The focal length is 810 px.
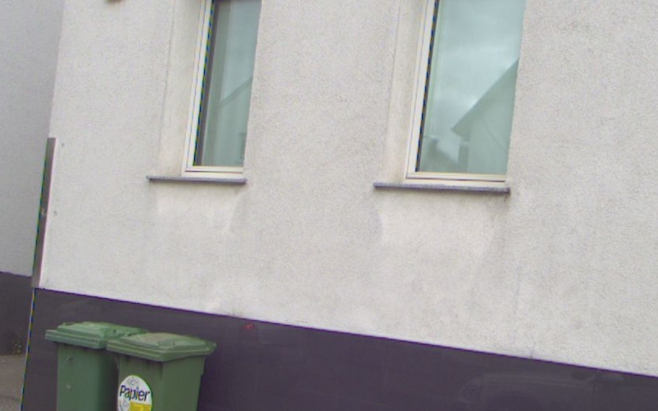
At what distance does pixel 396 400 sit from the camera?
4.51 meters

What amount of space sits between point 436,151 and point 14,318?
21.0 ft

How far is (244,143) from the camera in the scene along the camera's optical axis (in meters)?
5.83

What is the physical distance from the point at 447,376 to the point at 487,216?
0.87 meters

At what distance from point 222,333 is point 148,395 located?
697 millimetres

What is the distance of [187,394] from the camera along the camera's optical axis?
195 inches

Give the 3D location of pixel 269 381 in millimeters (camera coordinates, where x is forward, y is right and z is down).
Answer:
(4996, -374, 1061)

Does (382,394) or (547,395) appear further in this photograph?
(382,394)

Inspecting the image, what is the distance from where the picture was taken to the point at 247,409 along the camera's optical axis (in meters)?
5.07

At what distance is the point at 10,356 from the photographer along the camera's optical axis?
370 inches

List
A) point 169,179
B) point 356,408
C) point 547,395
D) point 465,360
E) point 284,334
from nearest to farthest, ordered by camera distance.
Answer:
point 547,395 < point 465,360 < point 356,408 < point 284,334 < point 169,179

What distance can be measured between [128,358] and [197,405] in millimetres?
517

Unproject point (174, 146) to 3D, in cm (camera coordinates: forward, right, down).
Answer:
(595, -111, -40)

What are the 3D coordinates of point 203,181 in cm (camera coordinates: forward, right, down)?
(570, -86, -15)

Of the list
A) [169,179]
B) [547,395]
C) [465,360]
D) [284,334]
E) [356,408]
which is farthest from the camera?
[169,179]

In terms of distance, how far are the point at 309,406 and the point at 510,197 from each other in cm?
170

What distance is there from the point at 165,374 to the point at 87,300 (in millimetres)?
1468

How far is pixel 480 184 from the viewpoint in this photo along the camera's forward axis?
4.75 m

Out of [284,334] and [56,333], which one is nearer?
[284,334]

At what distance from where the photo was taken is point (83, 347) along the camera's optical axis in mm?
5059

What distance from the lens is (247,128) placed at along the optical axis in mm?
5800

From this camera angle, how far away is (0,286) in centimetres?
935

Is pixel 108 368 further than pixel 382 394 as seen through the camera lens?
Yes
